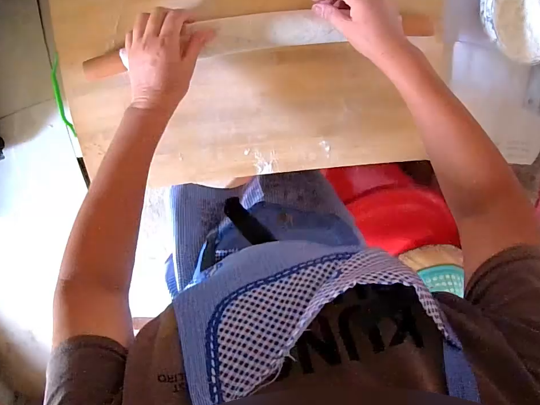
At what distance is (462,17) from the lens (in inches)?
17.41

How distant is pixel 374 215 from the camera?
36.33 inches

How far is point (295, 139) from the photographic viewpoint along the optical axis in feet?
1.69

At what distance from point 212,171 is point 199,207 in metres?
0.20

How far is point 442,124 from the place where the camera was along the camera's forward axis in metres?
0.34

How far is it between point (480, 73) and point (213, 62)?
42.6 cm

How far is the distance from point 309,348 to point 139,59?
337 mm

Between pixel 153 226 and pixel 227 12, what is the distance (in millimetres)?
1223

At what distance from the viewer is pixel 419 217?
959 mm

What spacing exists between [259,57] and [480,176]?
0.31m

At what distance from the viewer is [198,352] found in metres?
0.23

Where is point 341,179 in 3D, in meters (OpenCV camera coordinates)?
(0.240, -0.080, 1.176)

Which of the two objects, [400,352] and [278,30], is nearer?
[400,352]

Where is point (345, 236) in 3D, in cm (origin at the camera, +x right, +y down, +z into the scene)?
(12.5, 5.6, 57.3)

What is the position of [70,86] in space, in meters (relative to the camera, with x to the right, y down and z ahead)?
(-0.281, -0.166, 0.423)

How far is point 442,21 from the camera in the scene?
0.44m

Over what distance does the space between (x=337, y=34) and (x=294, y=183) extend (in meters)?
0.37

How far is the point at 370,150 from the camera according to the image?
0.53 meters

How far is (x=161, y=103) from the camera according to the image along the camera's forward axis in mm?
359
